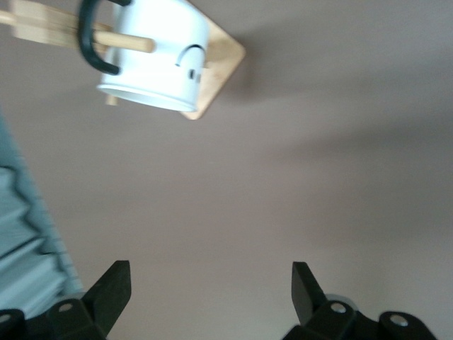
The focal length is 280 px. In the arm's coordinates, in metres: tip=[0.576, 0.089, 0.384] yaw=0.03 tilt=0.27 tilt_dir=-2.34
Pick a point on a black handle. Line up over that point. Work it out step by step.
Black handle: at (87, 12)
Spot straight below the gripper: (262, 150)
Gap right in the image ≈ -0.105 m
Gap up in the image ≈ 0.166 m
Image right, in the arm's axes = (cos(yaw), sin(yaw)) = (cos(0.03), sin(0.03)) = (1.000, 0.030)
Image up, in the arm's axes = (-sin(yaw), cos(yaw)) = (-0.030, 1.000)
Move = gap right · image right + gap up · image up = -0.105 · (1.000, 0.030) + 0.166 · (-0.030, 1.000) = (-0.110, 0.163) m
New position = tip + move = (0.576, 0.089) + (-0.110, 0.163) = (0.466, 0.252) m
Distance to move = √((-0.110)² + 0.163²) = 0.197 m
Lined up to begin with (within 0.02 m)? 0.197 ≥ 0.02, so no
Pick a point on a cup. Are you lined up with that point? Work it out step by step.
Cup: at (161, 78)
Spot straight below the gripper: (262, 150)
Gap right in the image ≈ -0.064 m
Gap up in the image ≈ 0.120 m
Image right, in the arm's axes = (cos(yaw), sin(yaw)) = (cos(0.03), sin(0.03)) = (1.000, 0.030)
Image up, in the arm's axes = (-sin(yaw), cos(yaw)) = (-0.030, 1.000)
Move = gap right · image right + gap up · image up = -0.064 · (1.000, 0.030) + 0.120 · (-0.030, 1.000) = (-0.068, 0.118) m
New position = tip + move = (0.576, 0.089) + (-0.068, 0.118) = (0.508, 0.207) m
Distance to move = √((-0.068)² + 0.118²) = 0.136 m
Lined up (within 0.02 m)? 0.136 ≥ 0.02, so no
